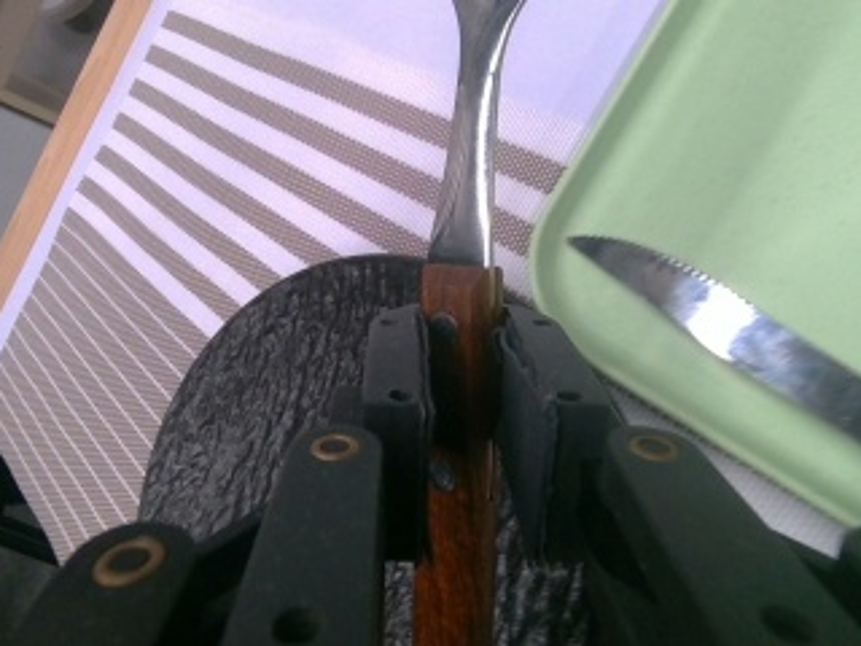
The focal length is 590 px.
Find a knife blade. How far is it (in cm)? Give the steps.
Pixel: (735, 329)
Edges: (763, 384), (795, 334)
Size in the image = √((795 - 763)² + (384 - 334)²) = 59 px
Actual size ≈ 1.5 cm
Distance from the camera = focal length · actual size / size in the image = 590 · 1.5 / 59 = 15.0 cm
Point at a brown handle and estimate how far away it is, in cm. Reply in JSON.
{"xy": [461, 289], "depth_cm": 9.2}
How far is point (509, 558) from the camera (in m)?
0.173
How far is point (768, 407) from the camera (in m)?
0.153
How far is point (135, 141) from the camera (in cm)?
34.2
